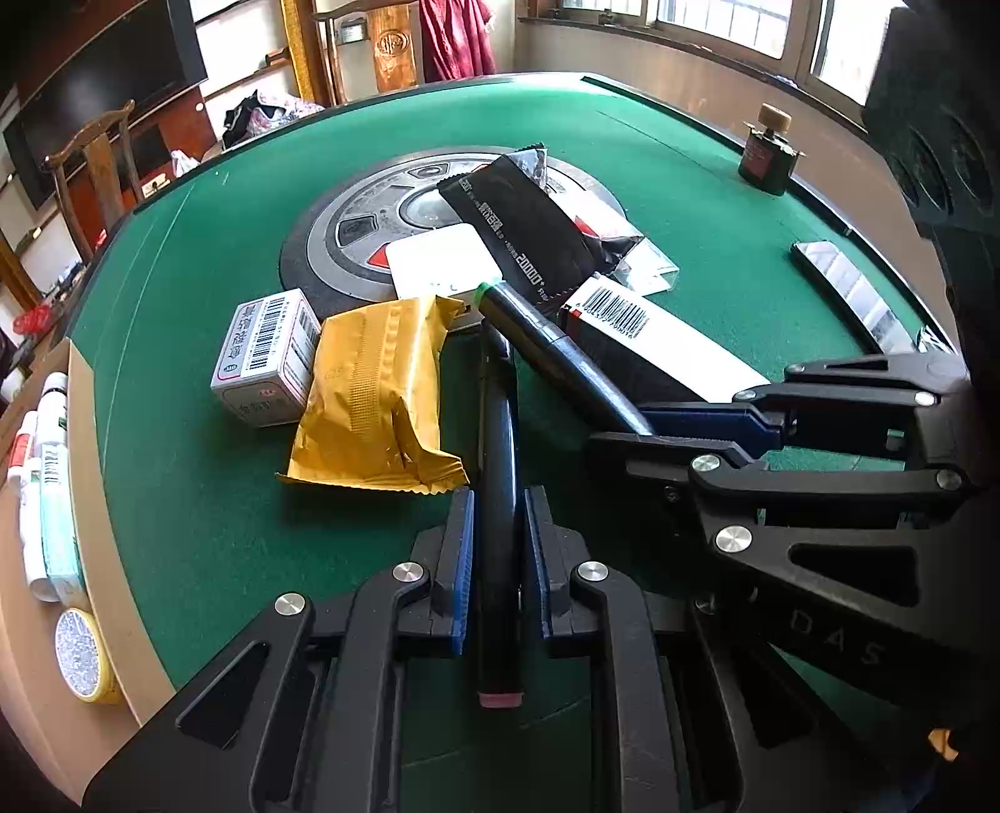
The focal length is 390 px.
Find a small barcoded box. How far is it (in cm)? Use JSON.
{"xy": [266, 360], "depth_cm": 12.3}
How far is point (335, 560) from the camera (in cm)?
12.2
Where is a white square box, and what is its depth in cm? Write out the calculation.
Location: (441, 266)
Edge pixels: (397, 293), (497, 265)
Apparent size = √((497 − 397)² + (293 − 265)²) = 104 px
True size ≈ 4.5 cm
Distance from the camera = focal length × true size / apparent size = 390 × 4.5 / 104 = 16.9 cm
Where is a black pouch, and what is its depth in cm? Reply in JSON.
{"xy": [525, 232], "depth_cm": 16.6}
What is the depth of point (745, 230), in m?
0.227
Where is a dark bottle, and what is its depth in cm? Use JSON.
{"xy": [766, 154], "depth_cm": 24.6}
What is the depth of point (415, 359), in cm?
12.9
